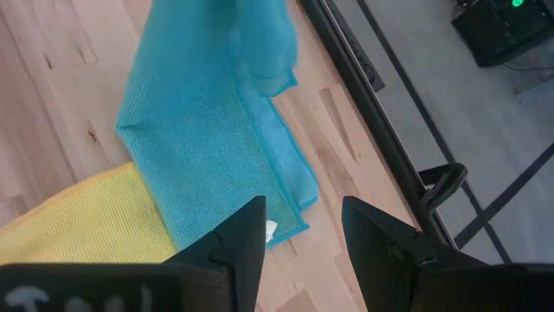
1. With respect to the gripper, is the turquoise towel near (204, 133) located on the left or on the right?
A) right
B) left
B
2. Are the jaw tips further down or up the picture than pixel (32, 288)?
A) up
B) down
A
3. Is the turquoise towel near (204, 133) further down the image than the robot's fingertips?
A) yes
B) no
B
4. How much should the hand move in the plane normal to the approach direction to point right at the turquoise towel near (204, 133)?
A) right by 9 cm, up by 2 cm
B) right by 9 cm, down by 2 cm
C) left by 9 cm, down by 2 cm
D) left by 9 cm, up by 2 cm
C
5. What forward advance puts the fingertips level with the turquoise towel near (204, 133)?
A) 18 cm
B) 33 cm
A
